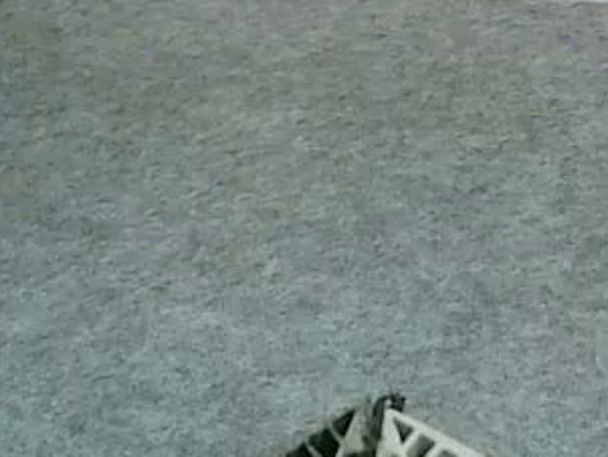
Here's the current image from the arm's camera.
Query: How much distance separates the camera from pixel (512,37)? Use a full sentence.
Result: Looking through the camera, pixel (512,37) is about 435 mm away.
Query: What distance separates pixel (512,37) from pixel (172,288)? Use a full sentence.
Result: Pixel (512,37) and pixel (172,288) are 210 mm apart.
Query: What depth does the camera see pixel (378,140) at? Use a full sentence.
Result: The estimated depth of pixel (378,140) from the camera is 386 mm.
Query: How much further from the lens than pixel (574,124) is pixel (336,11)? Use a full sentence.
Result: The depth of pixel (336,11) minus the depth of pixel (574,124) comes out to 120 mm.
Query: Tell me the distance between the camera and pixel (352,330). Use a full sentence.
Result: In this image, the depth of pixel (352,330) is roughly 299 mm.
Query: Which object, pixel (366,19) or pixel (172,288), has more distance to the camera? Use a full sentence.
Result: When pixel (366,19) and pixel (172,288) are compared by camera distance, the farther is pixel (366,19).
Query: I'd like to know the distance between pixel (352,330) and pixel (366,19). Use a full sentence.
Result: The real-world distance between pixel (352,330) and pixel (366,19) is approximately 227 mm.
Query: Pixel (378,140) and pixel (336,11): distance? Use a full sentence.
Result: Pixel (378,140) and pixel (336,11) are 129 mm apart.
